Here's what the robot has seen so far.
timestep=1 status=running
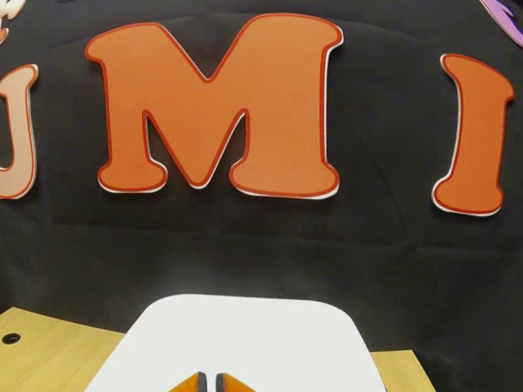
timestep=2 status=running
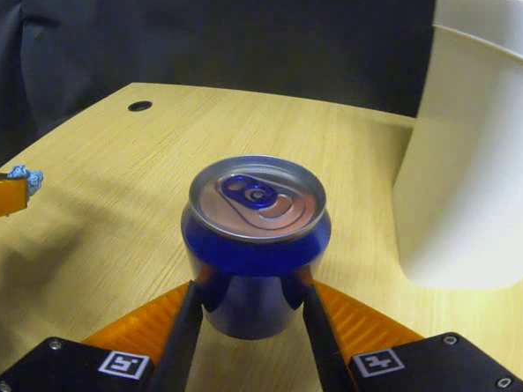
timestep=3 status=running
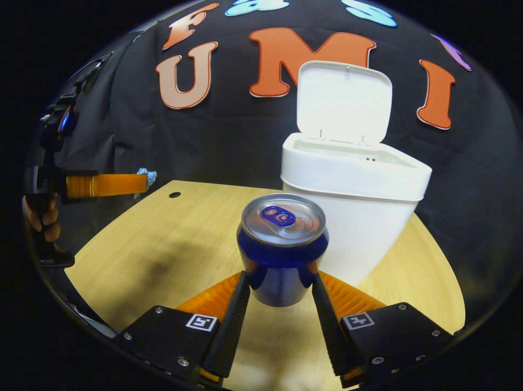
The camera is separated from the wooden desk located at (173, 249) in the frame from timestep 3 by 413 mm.
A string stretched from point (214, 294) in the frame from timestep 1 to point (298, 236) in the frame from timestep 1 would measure 185 mm.
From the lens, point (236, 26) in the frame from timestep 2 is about 442 mm away.
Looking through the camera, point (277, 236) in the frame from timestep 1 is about 416 mm away.
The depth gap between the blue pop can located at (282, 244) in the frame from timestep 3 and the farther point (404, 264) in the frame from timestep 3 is 226 mm.
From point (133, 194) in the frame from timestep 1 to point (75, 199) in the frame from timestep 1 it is 118 mm.
